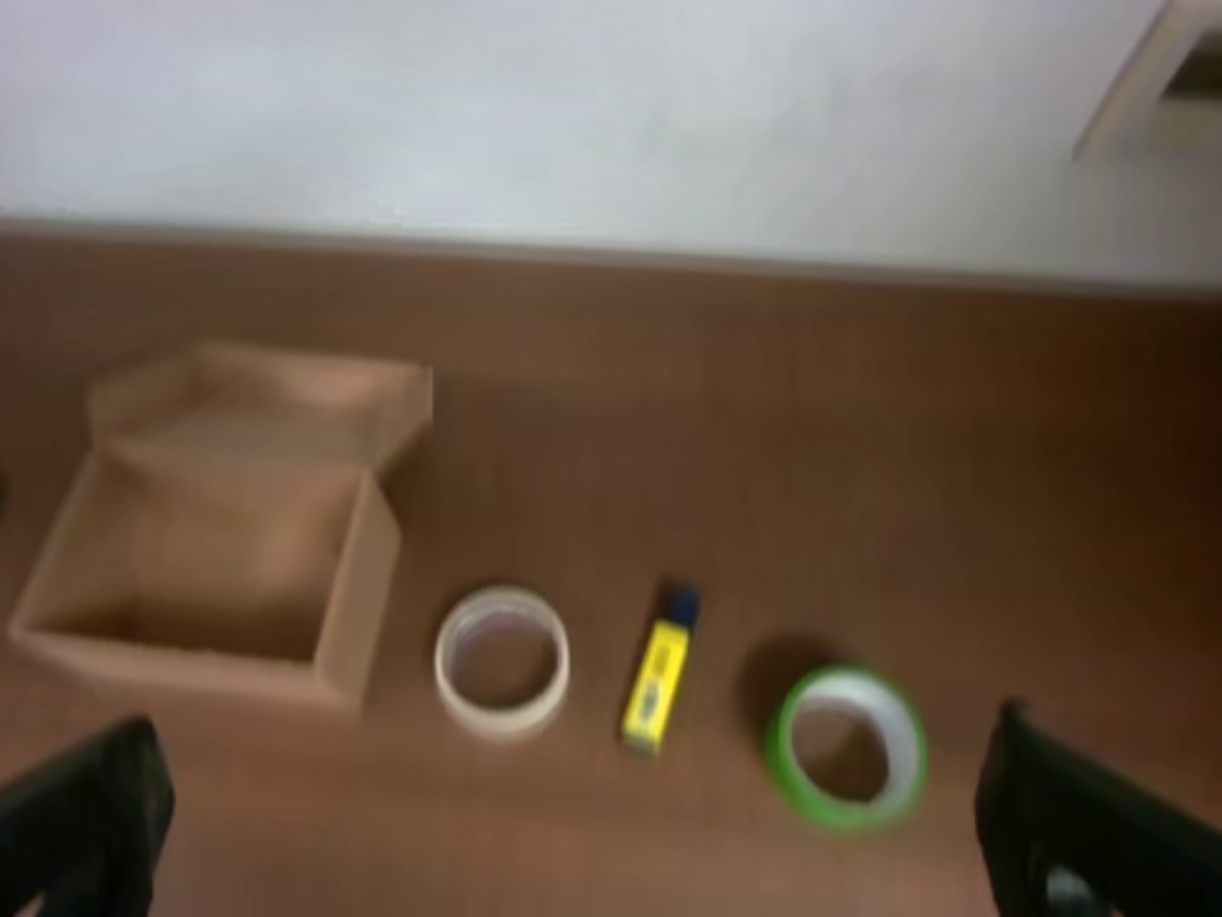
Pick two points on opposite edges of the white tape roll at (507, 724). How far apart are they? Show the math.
Physical size ≈ 10.1 cm
Opposite edges: (502, 587), (502, 739)
Size in the image = 739 - 587 = 152 px
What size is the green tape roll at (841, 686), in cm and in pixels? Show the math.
Physical size ≈ 9.6 cm
Opposite edges: (846, 666), (846, 829)
Size in the image = 829 - 666 = 163 px
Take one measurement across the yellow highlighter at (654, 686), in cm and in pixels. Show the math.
Physical size ≈ 11.5 cm
Opposite edges: (637, 750), (683, 586)
Size in the image = sqrt((683 - 637)^2 + (750 - 586)^2) = 170 px
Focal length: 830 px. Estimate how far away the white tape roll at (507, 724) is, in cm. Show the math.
Depth = focal length * physical size / size in the image = 830 * 10.1 / 152 = 55.2 cm
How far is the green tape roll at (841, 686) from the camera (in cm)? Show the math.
Depth = focal length * physical size / size in the image = 830 * 9.6 / 163 = 48.9 cm
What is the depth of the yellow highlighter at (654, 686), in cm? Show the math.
Depth = focal length * physical size / size in the image = 830 * 11.5 / 170 = 56.1 cm
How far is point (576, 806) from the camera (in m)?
0.532
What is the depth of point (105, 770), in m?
0.082
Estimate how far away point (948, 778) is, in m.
0.536
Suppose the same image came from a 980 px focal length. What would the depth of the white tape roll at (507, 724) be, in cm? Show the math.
Depth = focal length * physical size / size in the image = 980 * 10.1 / 152 = 65.1 cm
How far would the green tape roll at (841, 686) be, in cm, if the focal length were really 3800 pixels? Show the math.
Depth = focal length * physical size / size in the image = 3800 * 9.6 / 163 = 223.8 cm
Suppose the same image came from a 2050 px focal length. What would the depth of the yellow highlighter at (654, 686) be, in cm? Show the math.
Depth = focal length * physical size / size in the image = 2050 * 11.5 / 170 = 138.7 cm
